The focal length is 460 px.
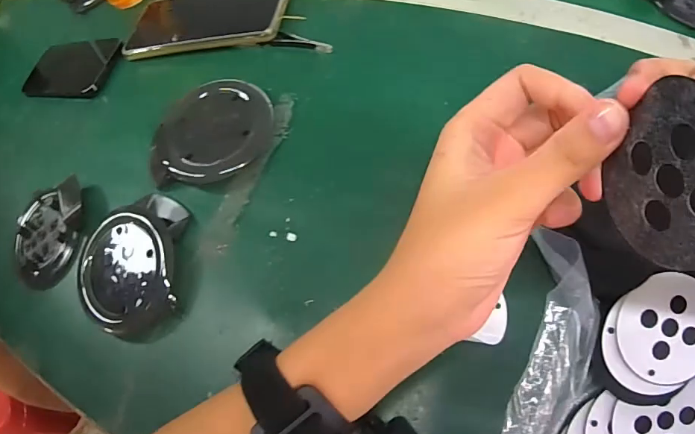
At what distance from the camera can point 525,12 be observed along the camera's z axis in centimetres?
32.8

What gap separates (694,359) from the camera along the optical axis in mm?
185

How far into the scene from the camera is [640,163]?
0.126m

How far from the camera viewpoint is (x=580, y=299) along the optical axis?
0.726ft

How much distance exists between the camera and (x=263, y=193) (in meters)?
0.307

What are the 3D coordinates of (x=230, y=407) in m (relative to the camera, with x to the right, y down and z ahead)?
(-0.057, 0.092, 0.204)

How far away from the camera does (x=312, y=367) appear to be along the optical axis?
0.180 m

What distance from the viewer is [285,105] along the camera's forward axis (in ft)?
1.095

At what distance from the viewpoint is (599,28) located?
1.016 ft

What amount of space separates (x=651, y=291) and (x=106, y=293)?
34.4cm

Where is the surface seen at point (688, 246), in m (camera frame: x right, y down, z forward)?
(0.106, 0.011, 0.115)

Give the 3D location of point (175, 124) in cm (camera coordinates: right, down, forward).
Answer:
(-13.2, -6.8, 32.7)

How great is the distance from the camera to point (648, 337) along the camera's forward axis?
0.664 feet
